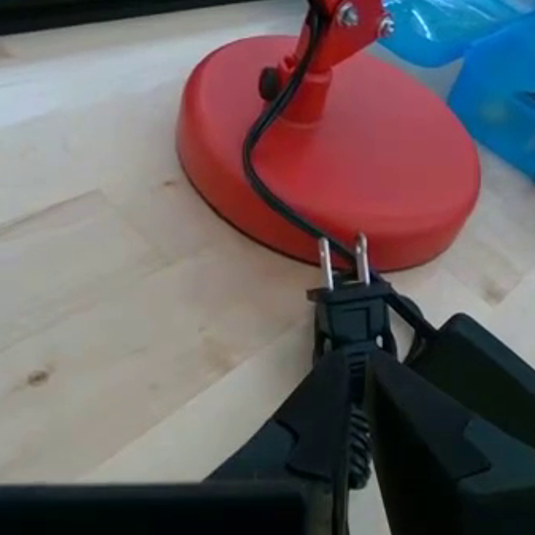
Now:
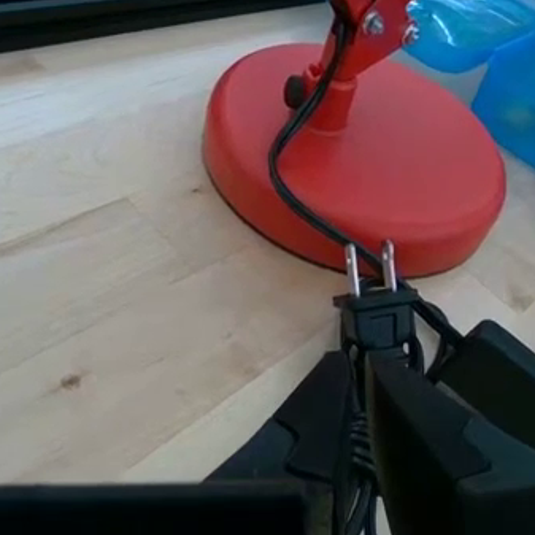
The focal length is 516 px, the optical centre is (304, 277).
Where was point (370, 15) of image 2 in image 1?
[345, 6]
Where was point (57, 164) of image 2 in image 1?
[26, 155]
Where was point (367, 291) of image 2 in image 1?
[341, 284]
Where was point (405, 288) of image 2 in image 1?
[379, 281]
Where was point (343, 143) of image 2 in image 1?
[319, 136]
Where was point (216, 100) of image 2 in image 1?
[190, 92]
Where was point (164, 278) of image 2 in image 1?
[136, 272]
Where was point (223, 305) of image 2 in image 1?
[196, 299]
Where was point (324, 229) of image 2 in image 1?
[298, 222]
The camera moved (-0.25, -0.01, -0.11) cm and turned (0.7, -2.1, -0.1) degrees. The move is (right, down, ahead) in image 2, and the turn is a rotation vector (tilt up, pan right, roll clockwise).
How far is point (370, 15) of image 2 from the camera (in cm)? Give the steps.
Same point in image 1: (345, 6)
Lens distortion: small
With the camera's turn undone = (345, 6) rotated by (-0.7, 2.1, 0.1) degrees = (364, 13)
Disparity in x = 364 - 370 = -6 px, too small to triangulate
Depth ≈ 18.9 cm
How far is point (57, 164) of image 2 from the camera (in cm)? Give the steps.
Same point in image 1: (26, 155)
Lens distortion: small
With the camera's turn undone = (26, 155) rotated by (-0.7, 2.1, 0.1) degrees = (51, 163)
Disparity in x = 51 - 57 = -6 px, too small to triangulate
Depth ≈ 20.9 cm
